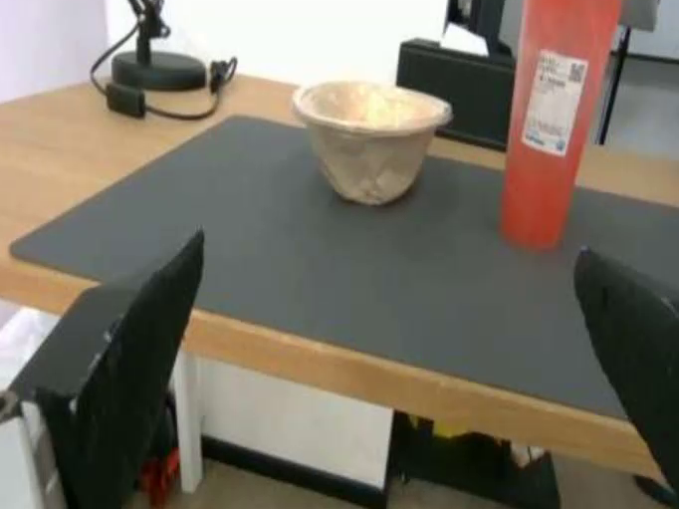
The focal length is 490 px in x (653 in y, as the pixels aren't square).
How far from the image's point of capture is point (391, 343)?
29.4 centimetres

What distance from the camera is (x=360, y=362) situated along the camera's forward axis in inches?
10.99

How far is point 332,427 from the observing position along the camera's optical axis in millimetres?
1194

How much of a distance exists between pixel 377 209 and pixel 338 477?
0.89 meters

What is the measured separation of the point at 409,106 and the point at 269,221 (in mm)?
226

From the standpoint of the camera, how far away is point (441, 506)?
1.23m

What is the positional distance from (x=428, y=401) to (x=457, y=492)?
1.11m

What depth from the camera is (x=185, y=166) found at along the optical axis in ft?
1.59

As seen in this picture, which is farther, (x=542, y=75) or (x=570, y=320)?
(x=542, y=75)

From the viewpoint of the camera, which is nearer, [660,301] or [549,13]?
[660,301]

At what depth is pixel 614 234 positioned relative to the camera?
482 millimetres

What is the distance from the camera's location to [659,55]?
9.017 ft

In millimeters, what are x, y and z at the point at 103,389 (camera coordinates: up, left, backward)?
(-17, 40, -83)

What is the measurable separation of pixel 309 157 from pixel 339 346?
11.86 inches

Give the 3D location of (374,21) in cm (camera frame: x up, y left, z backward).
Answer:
(31.8, -6.6, -88.0)

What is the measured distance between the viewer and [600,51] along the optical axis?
372mm

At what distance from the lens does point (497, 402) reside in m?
0.27

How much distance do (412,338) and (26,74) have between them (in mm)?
985

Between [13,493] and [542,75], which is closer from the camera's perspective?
[13,493]

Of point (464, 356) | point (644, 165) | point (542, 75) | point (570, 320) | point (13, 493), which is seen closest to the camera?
point (13, 493)

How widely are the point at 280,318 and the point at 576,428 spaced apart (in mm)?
177

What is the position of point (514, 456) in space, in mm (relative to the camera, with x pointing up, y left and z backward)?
(-408, -473, -1286)

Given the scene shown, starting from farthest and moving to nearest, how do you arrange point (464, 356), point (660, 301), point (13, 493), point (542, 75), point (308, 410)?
1. point (308, 410)
2. point (542, 75)
3. point (464, 356)
4. point (660, 301)
5. point (13, 493)
